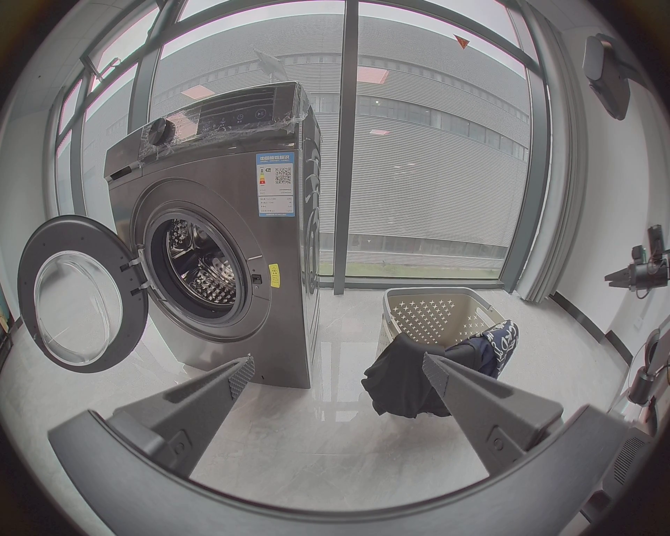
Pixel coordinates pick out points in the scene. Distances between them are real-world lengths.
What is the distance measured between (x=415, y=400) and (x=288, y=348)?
0.37 metres

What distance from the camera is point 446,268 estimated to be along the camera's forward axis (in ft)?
4.18

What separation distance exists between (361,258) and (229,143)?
3.464 feet

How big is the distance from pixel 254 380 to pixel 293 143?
72.8cm

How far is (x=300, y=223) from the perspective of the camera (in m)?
0.33

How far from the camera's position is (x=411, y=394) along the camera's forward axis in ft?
1.20

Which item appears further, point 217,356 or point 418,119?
point 418,119

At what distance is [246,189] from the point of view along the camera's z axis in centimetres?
28.8

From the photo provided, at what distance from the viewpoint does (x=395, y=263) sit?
1.25 m

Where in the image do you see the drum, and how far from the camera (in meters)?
[199,269], 0.646 meters

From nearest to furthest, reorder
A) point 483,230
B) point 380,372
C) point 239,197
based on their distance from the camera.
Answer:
point 239,197 → point 380,372 → point 483,230

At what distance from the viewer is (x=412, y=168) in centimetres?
93.4

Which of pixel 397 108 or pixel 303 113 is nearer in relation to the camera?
pixel 303 113

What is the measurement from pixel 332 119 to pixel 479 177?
1.02 meters

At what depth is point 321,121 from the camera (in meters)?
0.80

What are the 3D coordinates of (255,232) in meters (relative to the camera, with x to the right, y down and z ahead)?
(-0.151, -0.067, 0.326)

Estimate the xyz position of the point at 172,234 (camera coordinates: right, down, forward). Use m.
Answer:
(-0.484, -0.098, 0.422)

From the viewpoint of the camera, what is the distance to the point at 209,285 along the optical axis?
1.903ft
